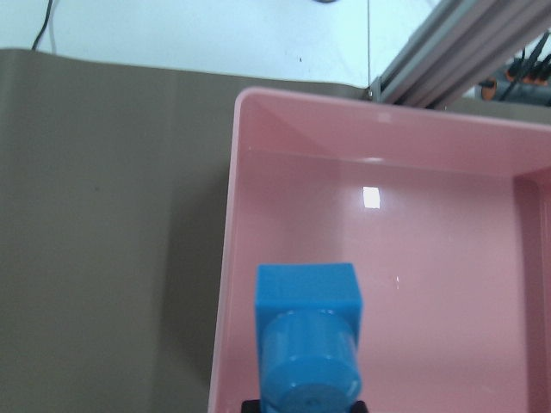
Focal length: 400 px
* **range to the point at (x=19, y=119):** 0.346 m
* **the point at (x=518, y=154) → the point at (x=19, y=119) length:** 0.433 m
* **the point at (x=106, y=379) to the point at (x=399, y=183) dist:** 0.306 m
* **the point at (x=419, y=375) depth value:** 0.354 m
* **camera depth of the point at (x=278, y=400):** 0.133 m
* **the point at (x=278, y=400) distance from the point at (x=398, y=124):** 0.230 m
